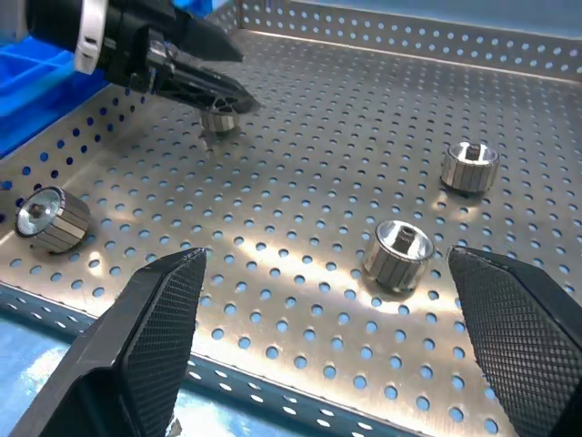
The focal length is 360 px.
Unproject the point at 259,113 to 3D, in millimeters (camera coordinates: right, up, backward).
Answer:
(-25, 98, -338)

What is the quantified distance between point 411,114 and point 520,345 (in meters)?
0.30

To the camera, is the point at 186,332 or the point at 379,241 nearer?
the point at 186,332

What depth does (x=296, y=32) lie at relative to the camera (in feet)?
1.48

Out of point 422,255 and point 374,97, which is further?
point 374,97

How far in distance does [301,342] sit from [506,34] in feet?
1.35

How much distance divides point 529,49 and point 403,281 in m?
0.35

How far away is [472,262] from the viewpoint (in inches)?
3.68

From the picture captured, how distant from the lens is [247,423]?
164 millimetres

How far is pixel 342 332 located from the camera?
193mm

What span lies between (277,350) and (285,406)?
0.03 m

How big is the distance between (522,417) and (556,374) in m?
0.01

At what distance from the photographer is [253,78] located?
1.253ft

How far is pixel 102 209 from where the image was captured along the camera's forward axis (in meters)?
0.25

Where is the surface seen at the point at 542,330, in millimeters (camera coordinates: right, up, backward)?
(48, -21, -66)

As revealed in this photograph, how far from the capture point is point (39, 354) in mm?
186

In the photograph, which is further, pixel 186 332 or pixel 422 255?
pixel 422 255

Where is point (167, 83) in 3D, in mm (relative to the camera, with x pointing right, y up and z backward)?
(-83, 94, -251)

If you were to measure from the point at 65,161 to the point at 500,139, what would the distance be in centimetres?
35.6

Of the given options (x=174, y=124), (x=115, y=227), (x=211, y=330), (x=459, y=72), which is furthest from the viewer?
(x=459, y=72)

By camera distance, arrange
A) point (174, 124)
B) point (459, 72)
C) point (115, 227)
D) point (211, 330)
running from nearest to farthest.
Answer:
point (211, 330) → point (115, 227) → point (174, 124) → point (459, 72)

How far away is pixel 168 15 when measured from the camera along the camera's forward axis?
23.4cm

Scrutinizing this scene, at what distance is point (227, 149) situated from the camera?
0.987ft
